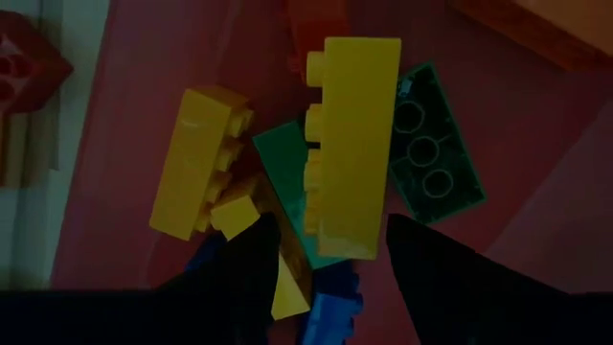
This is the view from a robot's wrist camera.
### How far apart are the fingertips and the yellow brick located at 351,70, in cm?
5.5 cm

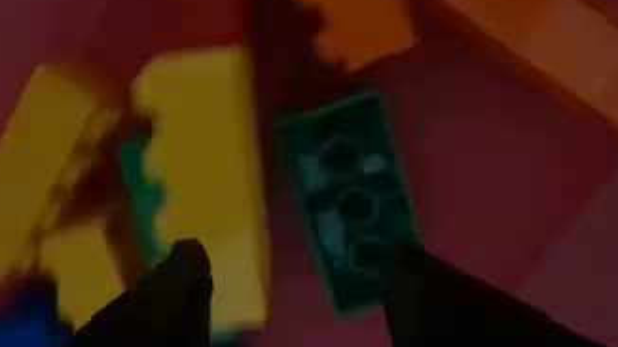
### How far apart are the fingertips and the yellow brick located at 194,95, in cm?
5.1 cm

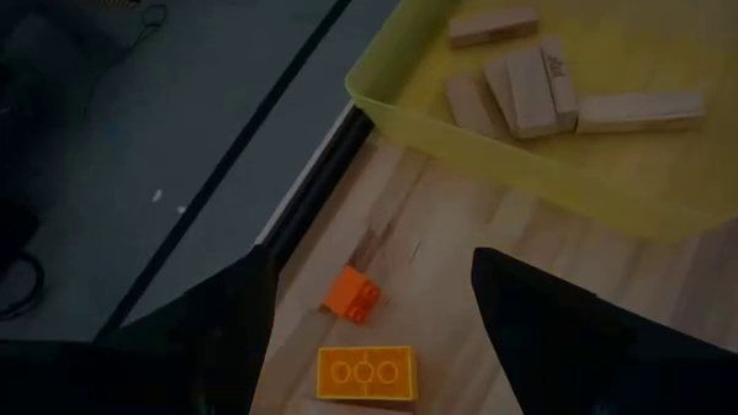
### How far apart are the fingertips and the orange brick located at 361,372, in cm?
17.9 cm

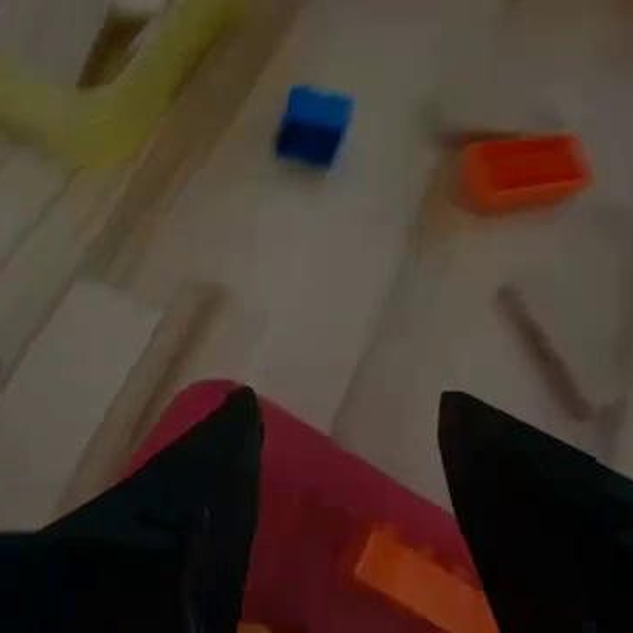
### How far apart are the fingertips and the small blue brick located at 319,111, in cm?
20.5 cm

